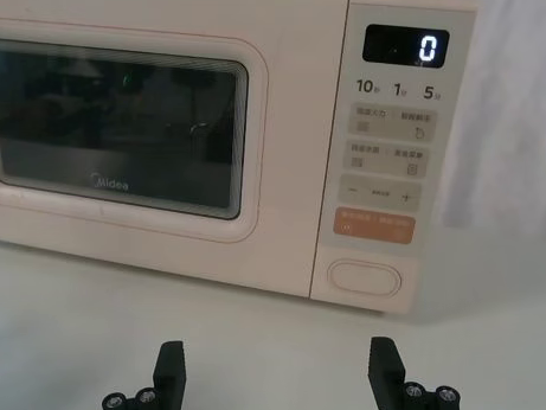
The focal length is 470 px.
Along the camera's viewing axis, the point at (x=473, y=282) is 47 centimeters out.
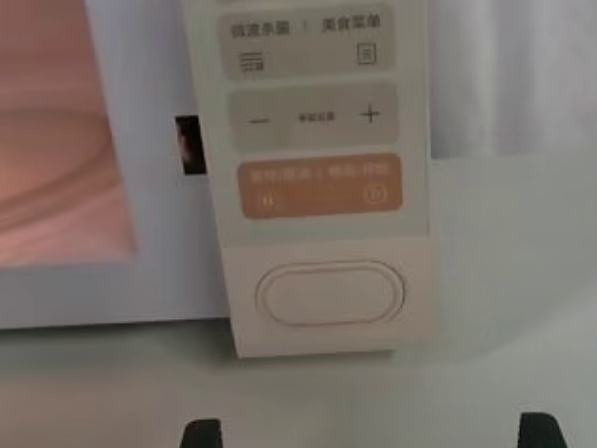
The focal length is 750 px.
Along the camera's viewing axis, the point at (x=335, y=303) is 29 centimeters out.
